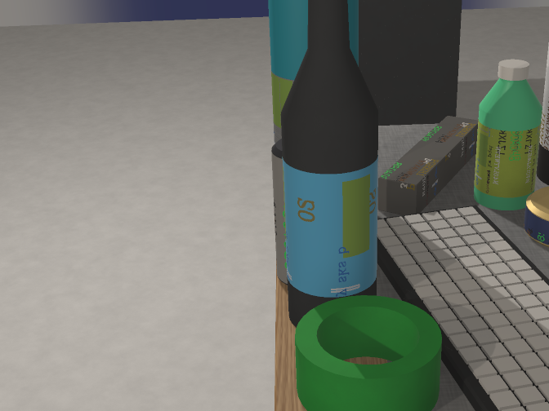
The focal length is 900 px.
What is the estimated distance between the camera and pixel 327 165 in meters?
0.68

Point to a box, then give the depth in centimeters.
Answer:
(427, 166), 96.3 centimeters

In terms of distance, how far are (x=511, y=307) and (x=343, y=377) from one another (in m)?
0.20

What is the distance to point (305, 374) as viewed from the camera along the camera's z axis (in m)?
0.66

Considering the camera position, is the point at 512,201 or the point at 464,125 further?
the point at 464,125

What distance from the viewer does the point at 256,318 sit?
242.1 cm

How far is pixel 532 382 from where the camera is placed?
2.184 ft

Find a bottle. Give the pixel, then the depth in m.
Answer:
[507, 140], 0.913 m

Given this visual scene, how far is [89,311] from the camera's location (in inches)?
97.95

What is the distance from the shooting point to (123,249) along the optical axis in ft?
9.19

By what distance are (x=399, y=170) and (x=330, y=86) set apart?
309mm

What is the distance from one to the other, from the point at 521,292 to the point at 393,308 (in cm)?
13.9

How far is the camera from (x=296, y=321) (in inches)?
30.07

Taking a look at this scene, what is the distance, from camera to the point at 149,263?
271.1 centimetres

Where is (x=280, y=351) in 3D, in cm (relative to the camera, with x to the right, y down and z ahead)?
(0.5, 11.9, 73.8)

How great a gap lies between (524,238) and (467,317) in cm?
18.4

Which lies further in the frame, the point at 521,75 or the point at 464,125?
the point at 464,125

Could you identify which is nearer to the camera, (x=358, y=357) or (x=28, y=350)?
(x=358, y=357)

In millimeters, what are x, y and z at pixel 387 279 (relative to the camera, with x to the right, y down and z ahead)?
(104, 68, 832)
